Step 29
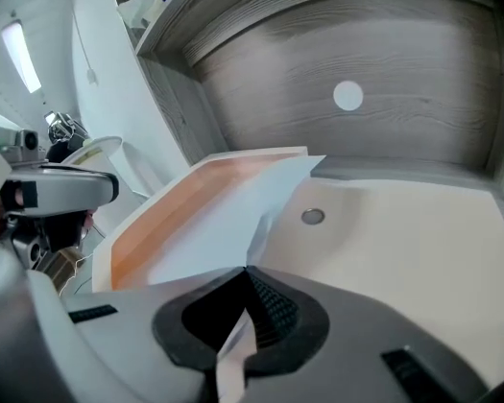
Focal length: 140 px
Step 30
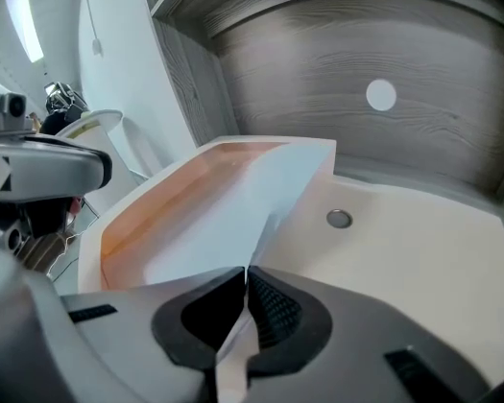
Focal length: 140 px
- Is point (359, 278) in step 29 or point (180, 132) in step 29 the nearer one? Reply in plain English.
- Point (359, 278) in step 29, it seems.
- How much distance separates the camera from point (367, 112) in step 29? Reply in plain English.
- It's roughly 183 mm from the lens.
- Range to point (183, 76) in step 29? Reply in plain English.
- Close to 250 mm.
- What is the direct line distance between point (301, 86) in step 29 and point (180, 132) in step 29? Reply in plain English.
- My estimate is 261 mm.
